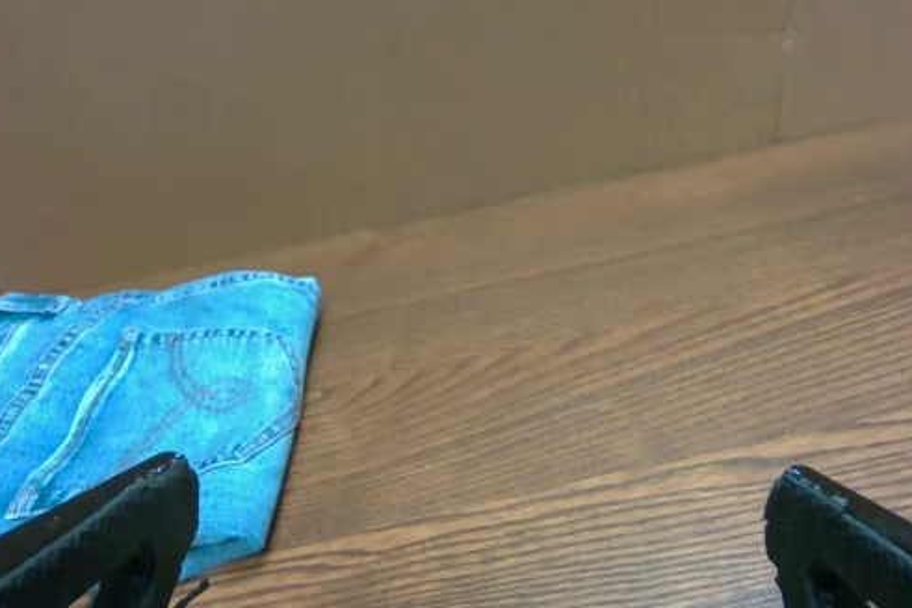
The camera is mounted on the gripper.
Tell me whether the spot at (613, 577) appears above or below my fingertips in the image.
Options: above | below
below
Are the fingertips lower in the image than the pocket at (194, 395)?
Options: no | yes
yes
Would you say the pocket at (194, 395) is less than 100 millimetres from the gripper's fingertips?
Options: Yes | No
No
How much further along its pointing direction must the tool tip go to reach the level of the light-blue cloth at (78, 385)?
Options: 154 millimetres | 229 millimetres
229 millimetres
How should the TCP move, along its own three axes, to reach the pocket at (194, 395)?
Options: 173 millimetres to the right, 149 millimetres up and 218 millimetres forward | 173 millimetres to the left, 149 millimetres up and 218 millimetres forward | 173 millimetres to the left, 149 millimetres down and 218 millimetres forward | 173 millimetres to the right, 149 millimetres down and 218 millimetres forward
173 millimetres to the left, 149 millimetres down and 218 millimetres forward
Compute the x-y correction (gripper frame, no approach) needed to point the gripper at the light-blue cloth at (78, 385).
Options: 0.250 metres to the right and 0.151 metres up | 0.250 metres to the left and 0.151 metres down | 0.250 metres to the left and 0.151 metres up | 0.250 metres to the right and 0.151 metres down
0.250 metres to the left and 0.151 metres down
